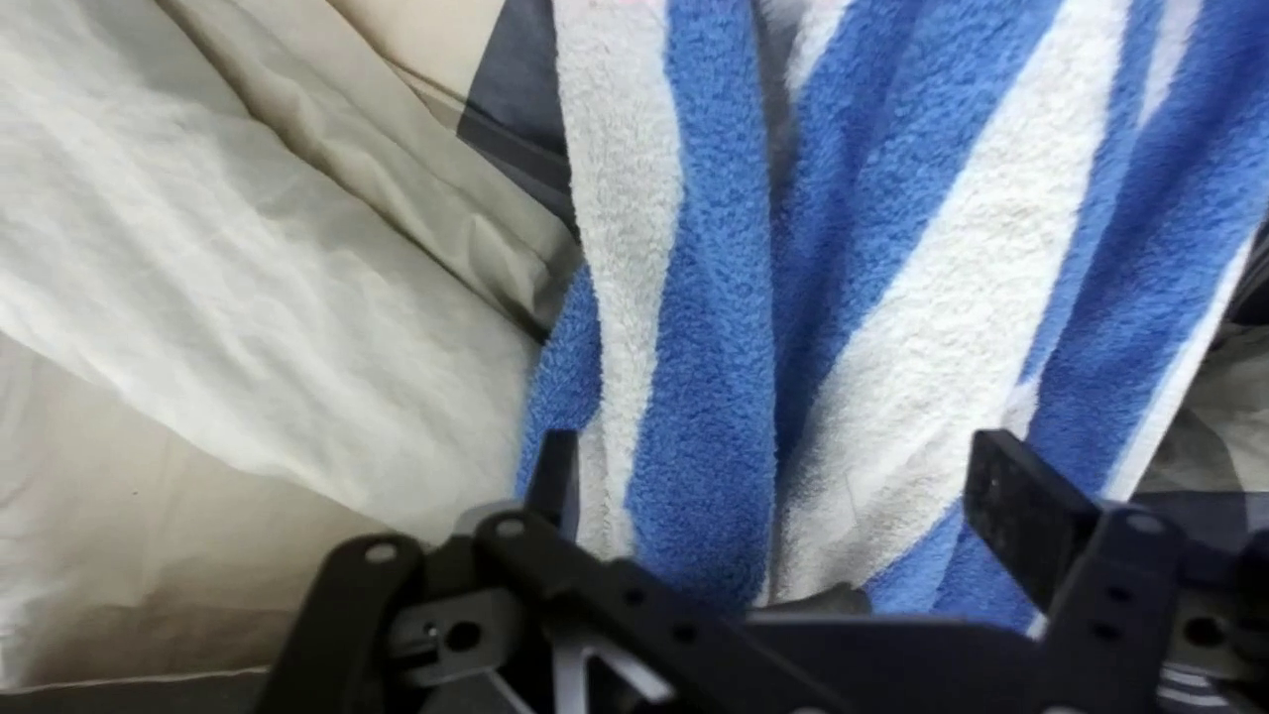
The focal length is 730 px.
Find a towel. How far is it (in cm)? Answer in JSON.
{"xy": [918, 194], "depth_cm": 21.6}
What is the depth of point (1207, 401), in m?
0.326
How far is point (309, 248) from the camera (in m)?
0.233
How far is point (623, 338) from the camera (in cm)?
25.2
